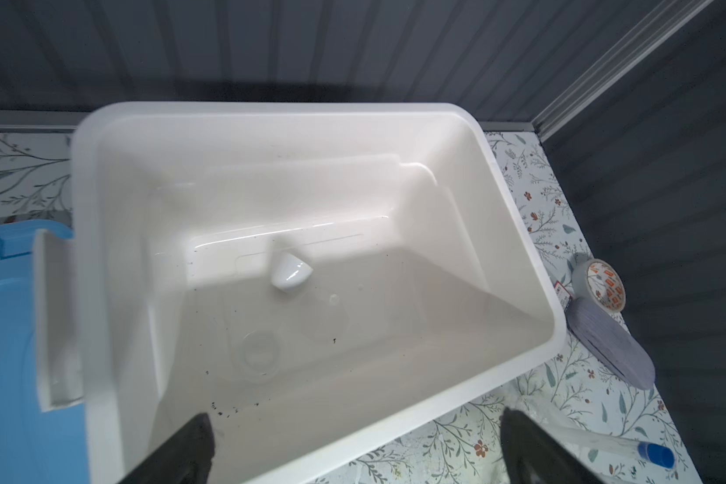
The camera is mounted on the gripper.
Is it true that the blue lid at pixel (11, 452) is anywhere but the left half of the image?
No
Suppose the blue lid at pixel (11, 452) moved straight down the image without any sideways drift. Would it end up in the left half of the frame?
Yes
